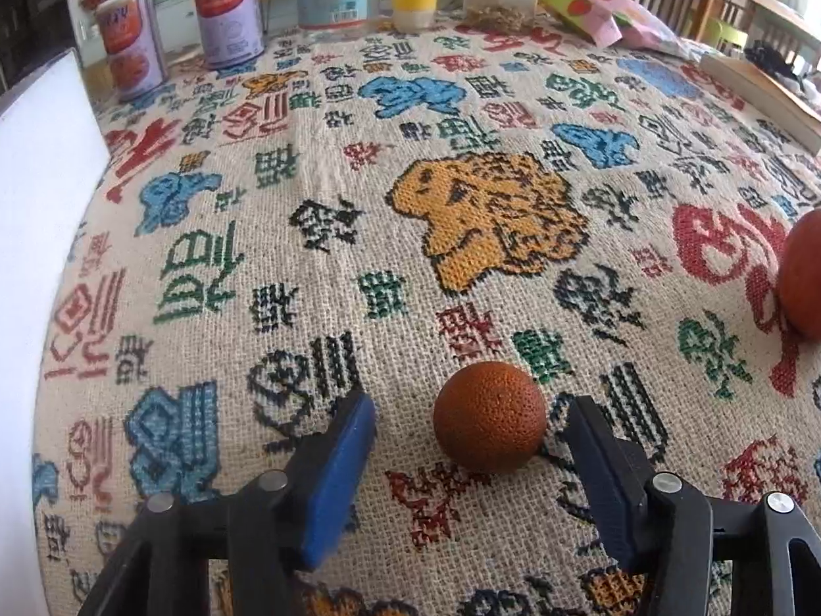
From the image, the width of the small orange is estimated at 1.2 inches.
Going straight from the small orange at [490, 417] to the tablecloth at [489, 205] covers 4.5 inches.
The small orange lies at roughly 4.0 inches from the camera.
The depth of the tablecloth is 7.3 inches.
